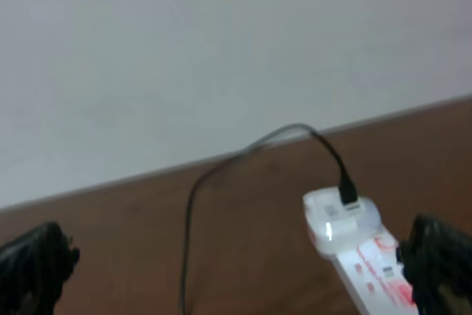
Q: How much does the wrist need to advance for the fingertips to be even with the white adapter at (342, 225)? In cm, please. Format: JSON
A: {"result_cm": 18.5}
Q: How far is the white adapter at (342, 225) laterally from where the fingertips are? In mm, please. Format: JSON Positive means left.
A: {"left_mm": -108}
